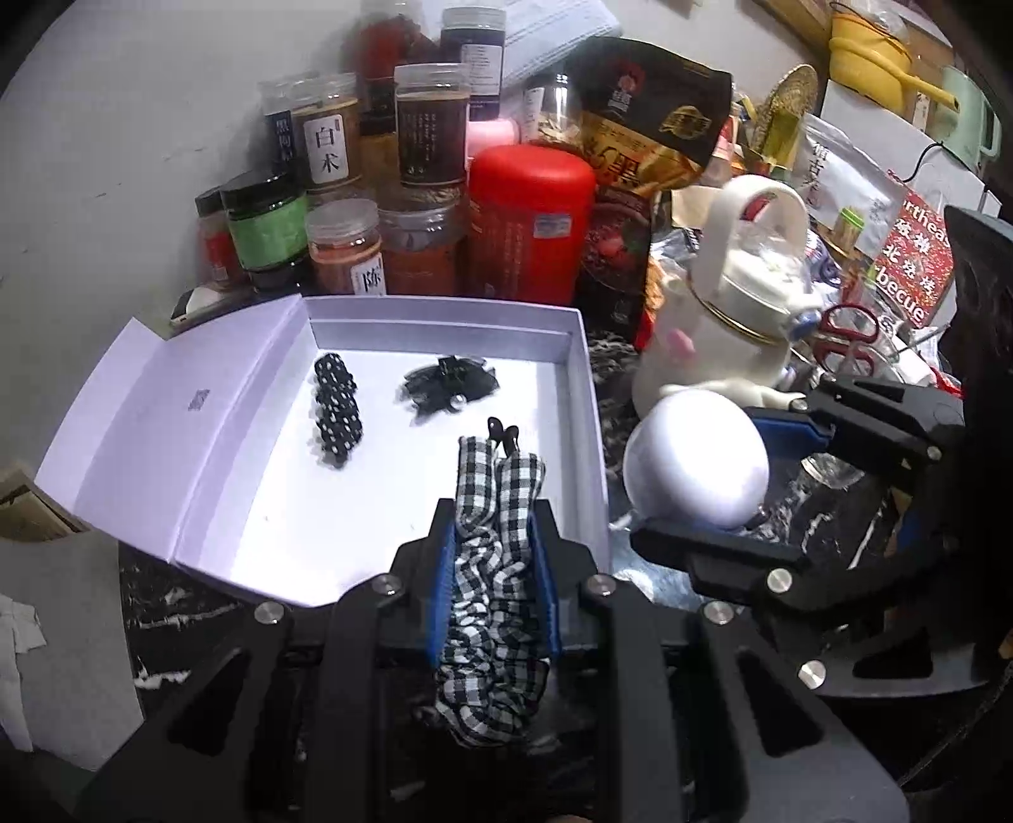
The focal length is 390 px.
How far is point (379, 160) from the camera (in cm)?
29.8
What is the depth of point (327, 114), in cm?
22.3
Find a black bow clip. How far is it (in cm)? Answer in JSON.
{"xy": [447, 387], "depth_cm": 27.3}
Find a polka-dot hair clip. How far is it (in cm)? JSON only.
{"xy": [337, 418], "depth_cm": 24.2}
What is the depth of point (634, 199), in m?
0.278
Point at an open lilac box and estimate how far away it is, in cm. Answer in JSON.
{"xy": [444, 320], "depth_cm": 29.7}
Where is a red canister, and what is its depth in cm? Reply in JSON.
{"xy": [529, 222], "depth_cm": 25.8}
